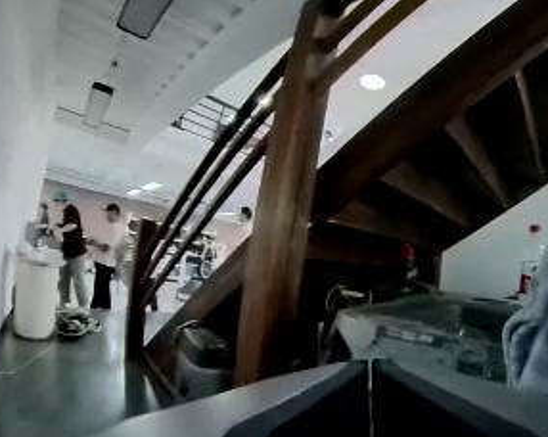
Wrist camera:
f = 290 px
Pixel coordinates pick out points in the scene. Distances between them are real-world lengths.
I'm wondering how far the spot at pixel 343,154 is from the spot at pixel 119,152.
around 4.68 m

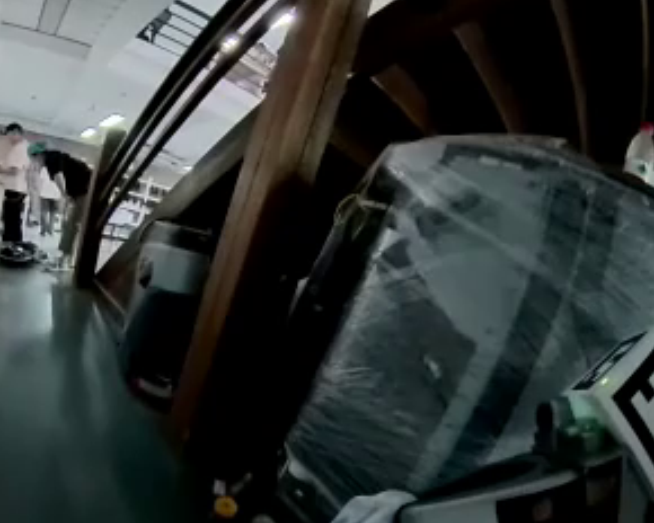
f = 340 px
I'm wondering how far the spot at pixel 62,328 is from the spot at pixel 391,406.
around 1.73 m

